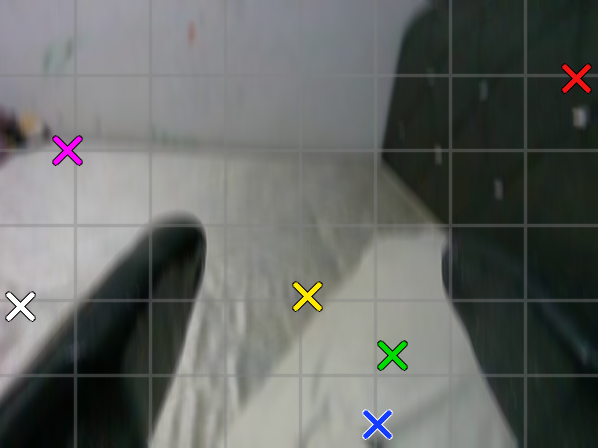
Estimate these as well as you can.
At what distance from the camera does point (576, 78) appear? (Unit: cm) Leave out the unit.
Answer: 60.6
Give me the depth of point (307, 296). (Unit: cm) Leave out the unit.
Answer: 70.3
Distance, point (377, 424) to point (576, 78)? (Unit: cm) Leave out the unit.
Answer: 61.9
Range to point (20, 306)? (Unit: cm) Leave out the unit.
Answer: 60.9
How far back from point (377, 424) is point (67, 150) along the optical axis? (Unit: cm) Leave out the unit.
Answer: 91.0
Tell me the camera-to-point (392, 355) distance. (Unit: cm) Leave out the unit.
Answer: 39.2
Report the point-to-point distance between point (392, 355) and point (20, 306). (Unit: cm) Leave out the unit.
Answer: 59.1
